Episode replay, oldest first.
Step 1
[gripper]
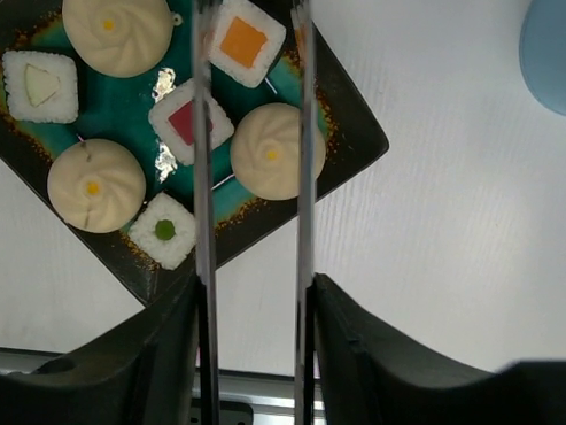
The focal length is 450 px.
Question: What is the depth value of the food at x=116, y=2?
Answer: roughly 231 mm

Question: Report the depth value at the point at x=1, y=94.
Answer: roughly 272 mm

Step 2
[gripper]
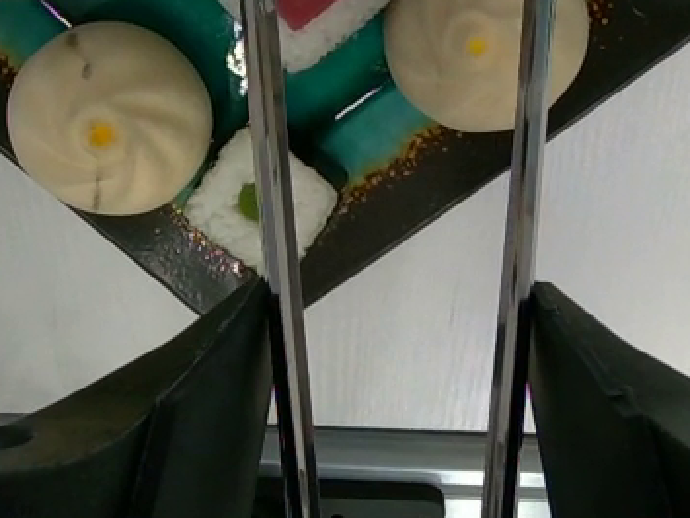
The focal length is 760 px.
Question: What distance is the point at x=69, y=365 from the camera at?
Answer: roughly 336 mm

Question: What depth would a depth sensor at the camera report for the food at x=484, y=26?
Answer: roughly 195 mm

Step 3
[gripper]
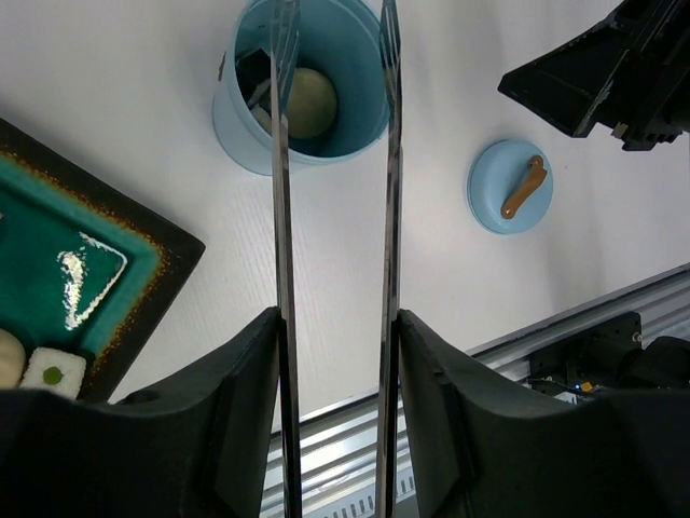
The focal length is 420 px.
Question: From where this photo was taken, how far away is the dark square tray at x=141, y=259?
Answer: roughly 353 mm

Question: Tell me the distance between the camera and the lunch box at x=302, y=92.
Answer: roughly 340 mm

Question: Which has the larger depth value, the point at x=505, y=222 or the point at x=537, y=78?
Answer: the point at x=505, y=222

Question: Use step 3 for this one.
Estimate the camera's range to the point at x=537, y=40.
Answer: roughly 481 mm

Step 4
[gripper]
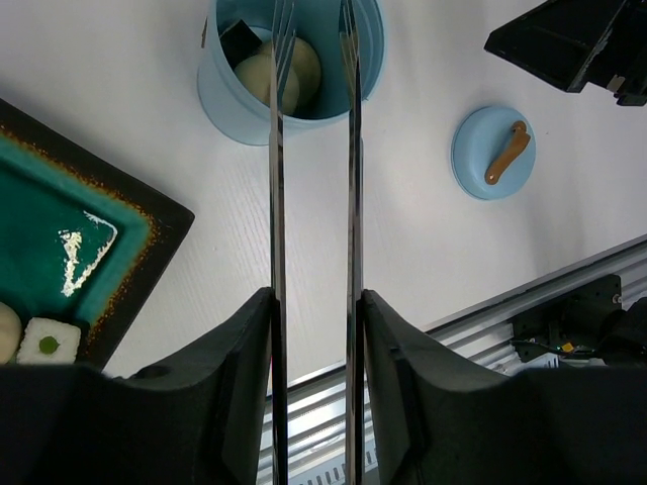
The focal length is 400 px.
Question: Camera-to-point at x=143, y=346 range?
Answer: roughly 367 mm

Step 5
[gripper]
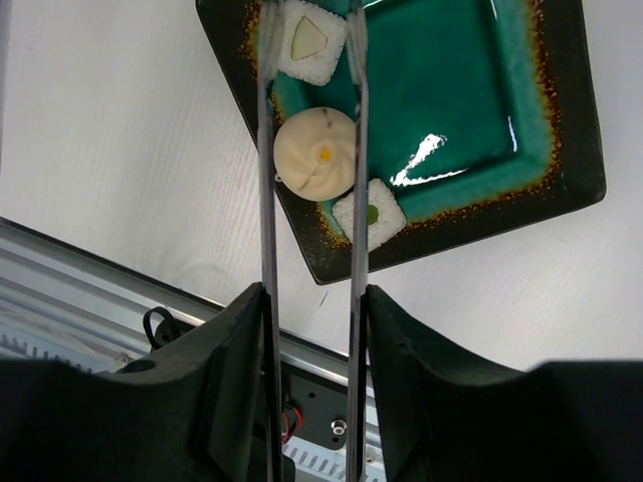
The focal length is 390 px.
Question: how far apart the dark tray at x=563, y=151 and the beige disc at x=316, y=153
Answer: roughly 159 mm

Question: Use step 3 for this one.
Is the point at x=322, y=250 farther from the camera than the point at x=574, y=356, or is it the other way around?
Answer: the point at x=574, y=356

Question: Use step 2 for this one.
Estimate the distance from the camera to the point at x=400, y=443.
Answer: roughly 355 mm

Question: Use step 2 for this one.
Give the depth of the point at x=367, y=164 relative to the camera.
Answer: roughly 255 mm

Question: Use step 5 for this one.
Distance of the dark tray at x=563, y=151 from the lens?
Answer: roughly 249 mm

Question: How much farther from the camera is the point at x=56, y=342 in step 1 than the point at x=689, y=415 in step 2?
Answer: 275 mm

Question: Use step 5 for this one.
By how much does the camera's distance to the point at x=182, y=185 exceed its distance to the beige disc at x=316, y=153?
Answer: roughly 68 mm

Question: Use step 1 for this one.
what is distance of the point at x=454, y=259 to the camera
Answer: roughly 342 mm

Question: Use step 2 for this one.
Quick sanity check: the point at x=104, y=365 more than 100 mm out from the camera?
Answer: yep

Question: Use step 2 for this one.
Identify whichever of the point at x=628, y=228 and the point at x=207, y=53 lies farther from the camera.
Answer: the point at x=628, y=228

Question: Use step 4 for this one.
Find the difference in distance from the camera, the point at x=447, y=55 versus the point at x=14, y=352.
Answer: roughly 124 mm

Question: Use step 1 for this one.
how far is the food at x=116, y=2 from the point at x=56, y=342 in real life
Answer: roughly 267 mm

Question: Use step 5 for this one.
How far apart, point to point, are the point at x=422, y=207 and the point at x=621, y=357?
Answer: roughly 218 mm

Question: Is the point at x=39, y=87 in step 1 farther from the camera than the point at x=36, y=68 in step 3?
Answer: nope

